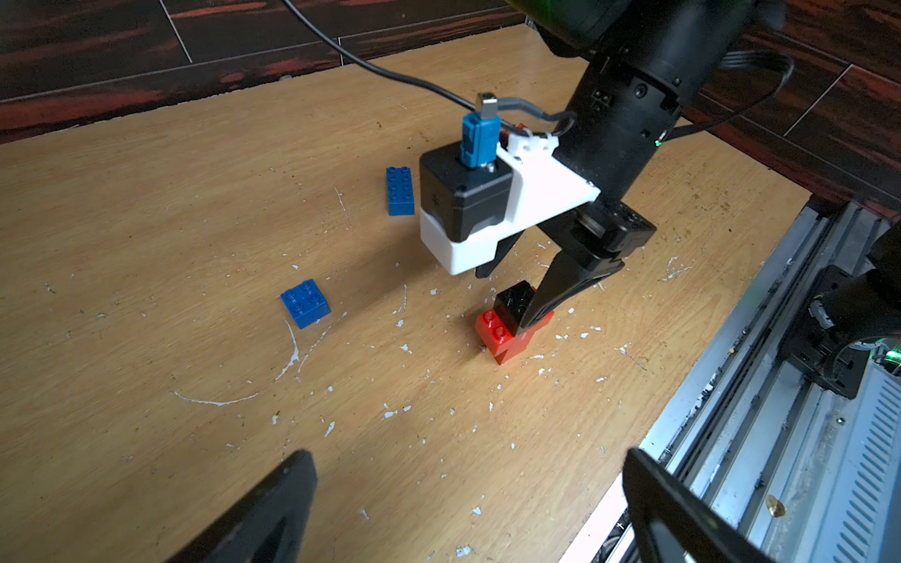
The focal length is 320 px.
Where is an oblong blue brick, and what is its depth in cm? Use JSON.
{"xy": [400, 190], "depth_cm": 39.0}
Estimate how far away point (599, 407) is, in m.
0.300
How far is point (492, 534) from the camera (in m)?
0.238
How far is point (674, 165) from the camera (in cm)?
53.3
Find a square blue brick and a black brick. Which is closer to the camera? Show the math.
Square blue brick: at (306, 303), depth ≈ 29.7 cm
Black brick: at (511, 299), depth ≈ 25.0 cm
Compare the depths: 25.0 < 29.7
Closer: black brick
